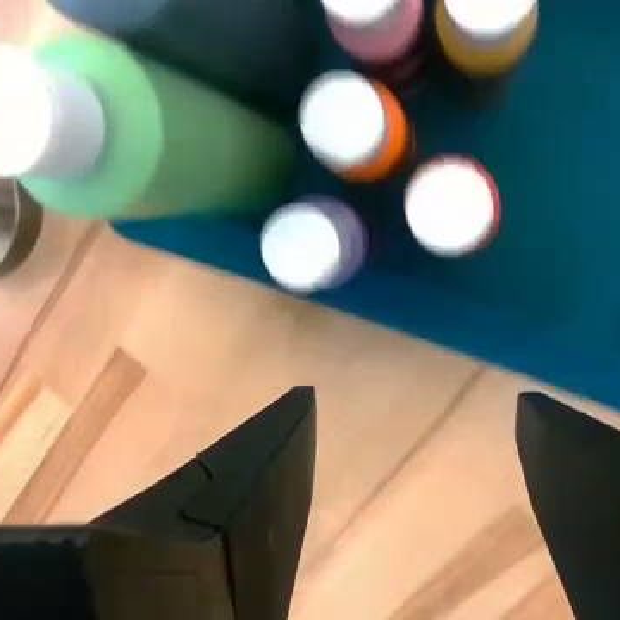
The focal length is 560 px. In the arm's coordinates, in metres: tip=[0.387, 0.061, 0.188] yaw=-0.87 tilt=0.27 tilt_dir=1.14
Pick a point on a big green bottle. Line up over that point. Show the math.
Big green bottle: pixel (121, 119)
Where the gripper would land: (427, 333)
Gap right in the picture ≈ -0.078 m
Gap up in the picture ≈ 0.067 m
Picture right, in the arm's axes = (cos(yaw), sin(yaw)) = (cos(-0.87), sin(-0.87)) = (0.645, -0.764)
Picture up, in the arm's axes = (-sin(yaw), cos(yaw)) = (0.764, 0.645)
Move = gap right × picture right + gap up × picture up = -0.078 × (0.645, -0.764) + 0.067 × (0.764, 0.645) = (0.001, 0.103) m
Goal = tip + move = (0.387, 0.061) + (0.001, 0.103) = (0.388, 0.164) m
Distance to move = √(0.001² + 0.103²) = 0.103 m
Lined up already (within 0.02 m)? 0.103 ≥ 0.02, so no
